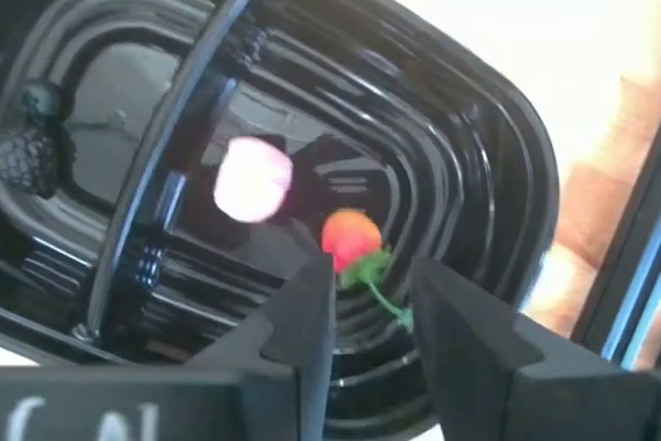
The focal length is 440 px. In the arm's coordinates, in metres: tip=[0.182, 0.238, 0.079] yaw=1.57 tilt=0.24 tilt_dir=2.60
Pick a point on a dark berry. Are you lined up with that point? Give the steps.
Dark berry: at (23, 153)
Spot straight below the gripper: (335, 207)
Offset right in the image ≈ -0.116 m
Offset up in the image ≈ 0.025 m
Image right, in the arm's axes = (cos(yaw), sin(yaw)) = (cos(1.57), sin(1.57)) = (0.001, 1.000)
Image up, in the arm's axes = (-sin(yaw), cos(yaw)) = (-1.000, 0.001)
Move = offset right × image right + offset up × image up = -0.116 × (0.001, 1.000) + 0.025 × (-1.000, 0.001) = (-0.025, -0.116) m
Goal = tip + move = (0.182, 0.238) + (-0.025, -0.116) = (0.157, 0.122) m
Distance to move = √((-0.025)² + (-0.116)²) = 0.119 m
Lined up (within 0.02 m)? 0.119 ≥ 0.02, so no
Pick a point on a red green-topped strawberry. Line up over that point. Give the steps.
Red green-topped strawberry: at (351, 238)
Spot straight below the gripper: (335, 207)
Offset right in the image ≈ 0.005 m
Offset up in the image ≈ -0.011 m
Image right, in the arm's axes = (cos(yaw), sin(yaw)) = (cos(1.57), sin(1.57)) = (0.001, 1.000)
Image up, in the arm's axes = (-sin(yaw), cos(yaw)) = (-1.000, 0.001)
Move = offset right × image right + offset up × image up = 0.005 × (0.001, 1.000) + (-0.011) × (-1.000, 0.001) = (0.011, 0.005) m
Goal = tip + move = (0.182, 0.238) + (0.011, 0.005) = (0.193, 0.243) m
Distance to move = √(0.011² + 0.005²) = 0.012 m
Lined up before moving (within 0.02 m)? 0.012 < 0.02, so yes
